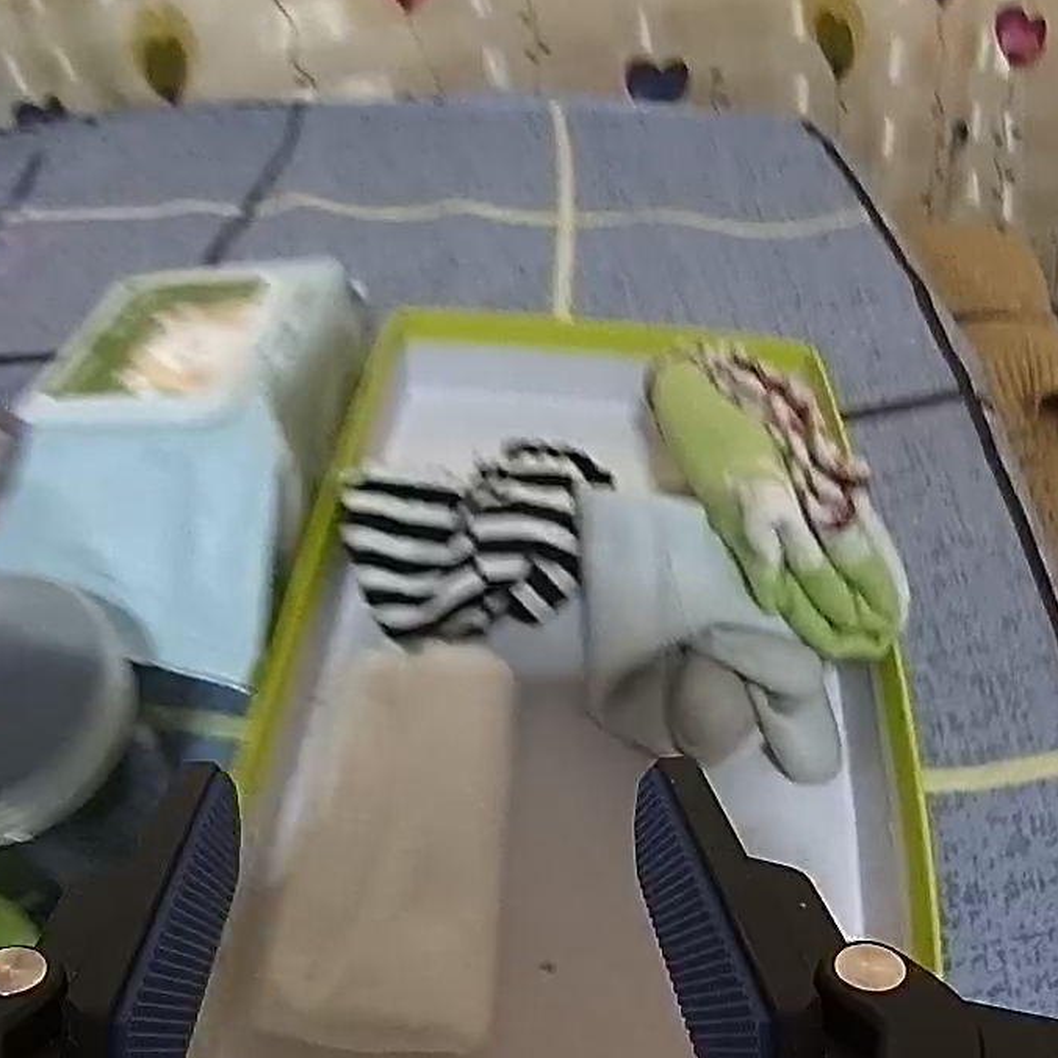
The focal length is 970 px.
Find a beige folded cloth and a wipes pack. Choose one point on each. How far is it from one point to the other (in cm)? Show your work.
Beige folded cloth: pixel (387, 864), depth ~ 20.2 cm
Wipes pack: pixel (199, 348), depth ~ 26.6 cm
Offset in the image plane ~ 13.7 cm
Depth offset = 26.6 - 20.2 = 6.4 cm
Distance = sqrt(offset in the image plane**2 + depth offset**2) = sqrt(13.7**2 + 6.4**2) = 15.1 cm
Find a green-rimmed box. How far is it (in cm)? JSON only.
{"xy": [896, 723], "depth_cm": 21.2}
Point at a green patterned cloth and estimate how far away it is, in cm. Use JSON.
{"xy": [778, 489], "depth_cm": 21.4}
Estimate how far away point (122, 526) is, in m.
0.238
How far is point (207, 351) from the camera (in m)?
0.264
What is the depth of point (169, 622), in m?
0.236
